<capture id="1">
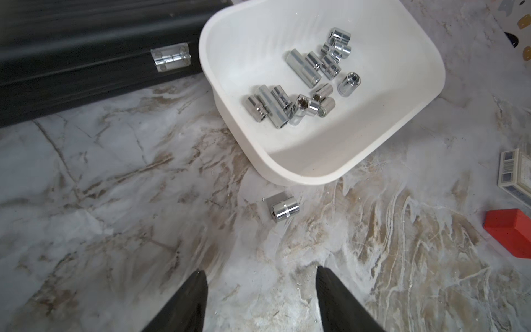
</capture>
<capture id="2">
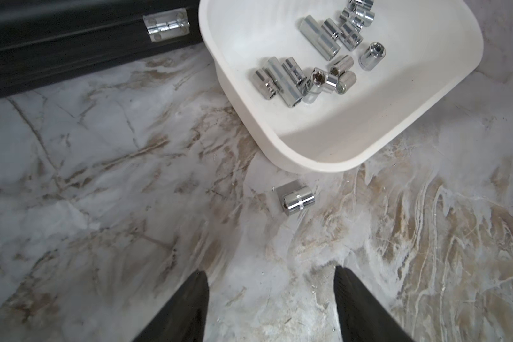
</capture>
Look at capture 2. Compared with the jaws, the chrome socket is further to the right in the image.
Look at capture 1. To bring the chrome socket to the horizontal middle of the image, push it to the left.
